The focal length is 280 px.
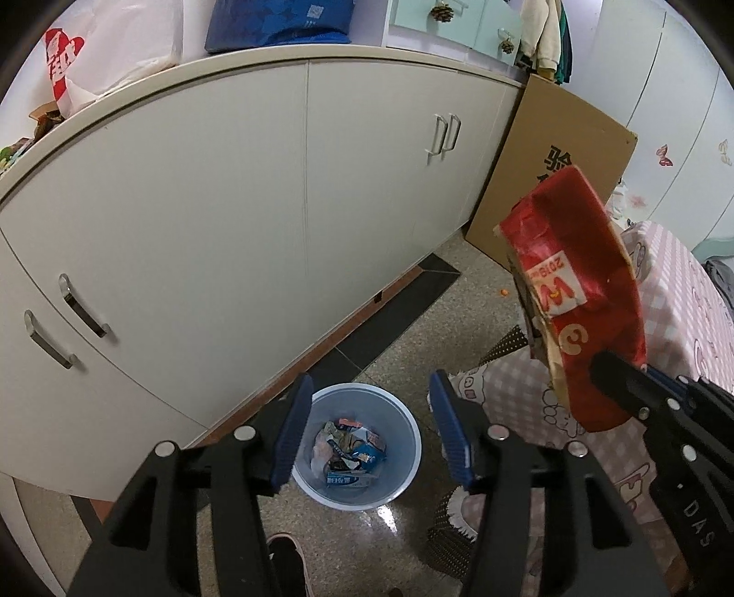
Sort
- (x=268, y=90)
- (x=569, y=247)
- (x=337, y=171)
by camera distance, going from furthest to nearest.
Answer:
1. (x=337, y=171)
2. (x=268, y=90)
3. (x=569, y=247)

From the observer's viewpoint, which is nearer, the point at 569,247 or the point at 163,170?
the point at 569,247

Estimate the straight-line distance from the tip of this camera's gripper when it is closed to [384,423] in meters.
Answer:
0.524

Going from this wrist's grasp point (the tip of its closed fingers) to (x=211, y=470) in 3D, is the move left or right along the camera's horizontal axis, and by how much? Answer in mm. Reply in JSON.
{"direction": "left", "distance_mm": 42}

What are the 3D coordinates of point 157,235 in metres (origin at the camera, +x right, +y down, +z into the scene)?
(-0.234, -0.079, 0.240)

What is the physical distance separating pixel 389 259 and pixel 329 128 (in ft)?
1.655

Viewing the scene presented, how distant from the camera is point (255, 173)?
0.298 metres

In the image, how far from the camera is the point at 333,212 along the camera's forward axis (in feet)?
1.552

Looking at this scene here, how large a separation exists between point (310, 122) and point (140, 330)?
0.354 metres

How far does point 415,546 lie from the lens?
53.8 cm

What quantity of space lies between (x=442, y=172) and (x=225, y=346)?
0.674 m

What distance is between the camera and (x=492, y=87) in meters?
0.554

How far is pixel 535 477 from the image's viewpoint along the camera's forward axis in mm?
58

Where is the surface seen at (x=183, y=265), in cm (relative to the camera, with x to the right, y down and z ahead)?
(-23.3, -5.2, 29.6)

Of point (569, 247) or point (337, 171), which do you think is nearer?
point (569, 247)

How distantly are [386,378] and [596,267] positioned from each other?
2.507 ft

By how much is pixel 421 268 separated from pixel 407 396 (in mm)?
518

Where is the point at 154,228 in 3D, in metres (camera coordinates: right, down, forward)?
(-0.232, -0.086, 0.232)

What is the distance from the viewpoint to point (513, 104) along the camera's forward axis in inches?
28.33

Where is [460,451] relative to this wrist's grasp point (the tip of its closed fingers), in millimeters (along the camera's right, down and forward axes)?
(27, 8, -58)

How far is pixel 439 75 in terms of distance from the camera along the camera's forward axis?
0.394 metres

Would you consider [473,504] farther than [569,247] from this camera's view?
Yes

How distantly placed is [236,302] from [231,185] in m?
0.203

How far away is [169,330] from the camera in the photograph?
33.3cm

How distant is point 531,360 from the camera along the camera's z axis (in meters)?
0.278

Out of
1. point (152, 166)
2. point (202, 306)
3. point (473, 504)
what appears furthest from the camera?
point (202, 306)

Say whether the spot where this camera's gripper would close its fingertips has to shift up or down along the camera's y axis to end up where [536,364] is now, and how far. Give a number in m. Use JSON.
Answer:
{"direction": "down", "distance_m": 0.028}
